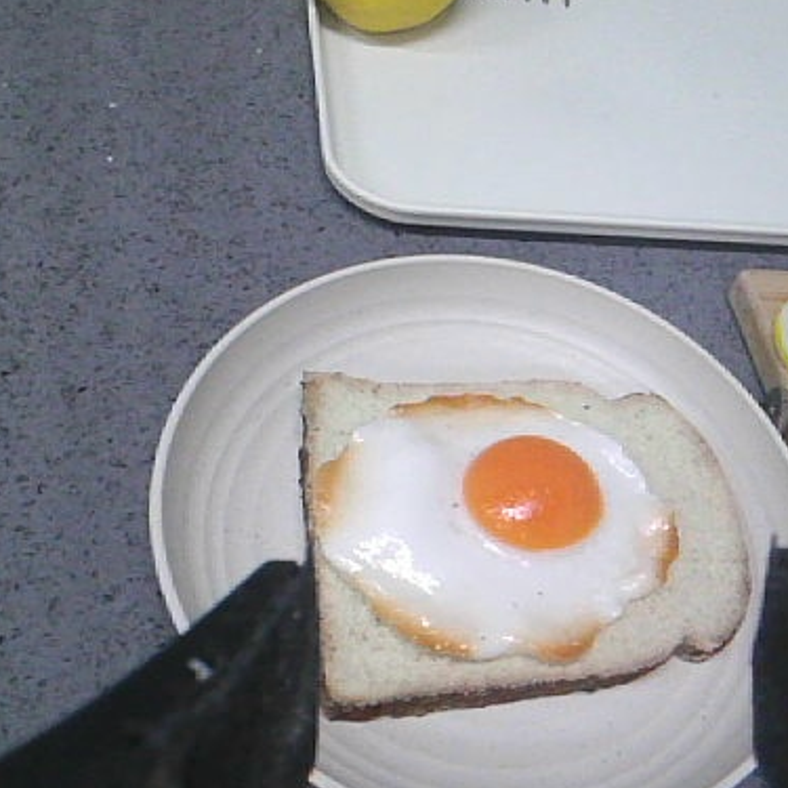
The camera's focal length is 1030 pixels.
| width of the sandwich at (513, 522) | 13.4 centimetres |
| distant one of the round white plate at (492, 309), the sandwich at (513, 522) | the round white plate |
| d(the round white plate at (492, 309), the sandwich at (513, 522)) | 9.9 centimetres |
